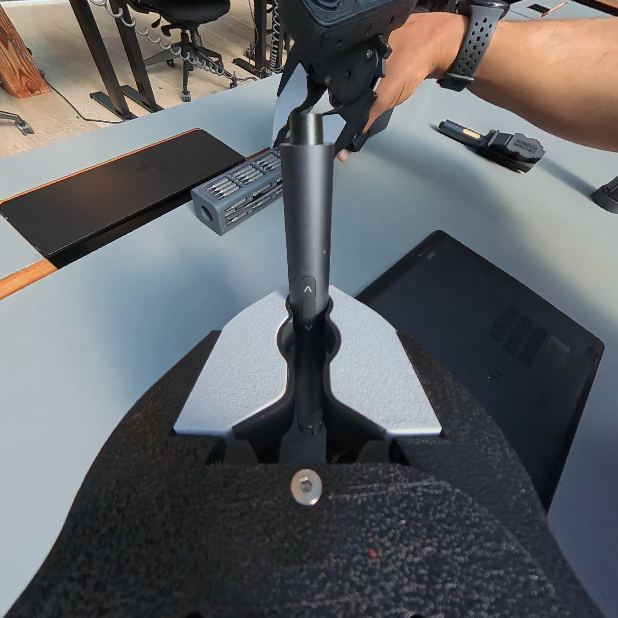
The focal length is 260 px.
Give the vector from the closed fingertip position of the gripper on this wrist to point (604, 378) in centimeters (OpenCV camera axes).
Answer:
(30.9, 8.2, 12.7)

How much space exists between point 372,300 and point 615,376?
273mm

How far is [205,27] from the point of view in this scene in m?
2.513

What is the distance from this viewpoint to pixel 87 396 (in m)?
0.192

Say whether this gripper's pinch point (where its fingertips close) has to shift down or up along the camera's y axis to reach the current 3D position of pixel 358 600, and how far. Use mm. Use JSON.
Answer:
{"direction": "down", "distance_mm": 52}

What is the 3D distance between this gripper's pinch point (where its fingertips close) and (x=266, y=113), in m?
0.426

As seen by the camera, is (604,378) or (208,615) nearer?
(208,615)

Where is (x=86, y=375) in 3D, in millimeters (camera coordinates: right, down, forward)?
(-170, 51, 198)

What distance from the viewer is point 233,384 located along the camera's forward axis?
7.4cm

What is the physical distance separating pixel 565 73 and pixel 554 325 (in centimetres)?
23.1

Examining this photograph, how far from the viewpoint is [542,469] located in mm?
202

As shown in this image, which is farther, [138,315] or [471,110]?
[471,110]

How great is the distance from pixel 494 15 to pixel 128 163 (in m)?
0.403

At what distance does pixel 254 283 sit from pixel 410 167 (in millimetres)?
330

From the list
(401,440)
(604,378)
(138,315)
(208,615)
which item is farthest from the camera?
(604,378)

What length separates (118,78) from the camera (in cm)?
182.3

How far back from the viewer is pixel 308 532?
43 millimetres

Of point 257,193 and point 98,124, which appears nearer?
point 257,193

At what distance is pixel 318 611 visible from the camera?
0.118 feet

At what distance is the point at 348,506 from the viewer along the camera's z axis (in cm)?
4.6

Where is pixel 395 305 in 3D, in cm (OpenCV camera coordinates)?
(8.7, -0.4, 26.0)

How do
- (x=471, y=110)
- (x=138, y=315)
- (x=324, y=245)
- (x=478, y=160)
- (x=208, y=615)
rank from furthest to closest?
(x=471, y=110) → (x=478, y=160) → (x=138, y=315) → (x=324, y=245) → (x=208, y=615)

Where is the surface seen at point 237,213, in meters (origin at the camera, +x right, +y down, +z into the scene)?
(-0.078, -0.104, 0.282)

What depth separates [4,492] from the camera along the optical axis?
0.522ft

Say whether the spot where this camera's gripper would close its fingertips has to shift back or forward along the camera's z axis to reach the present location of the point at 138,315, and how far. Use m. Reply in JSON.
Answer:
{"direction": "forward", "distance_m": 0.085}

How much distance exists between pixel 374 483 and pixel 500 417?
0.759 ft

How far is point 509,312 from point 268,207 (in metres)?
0.297
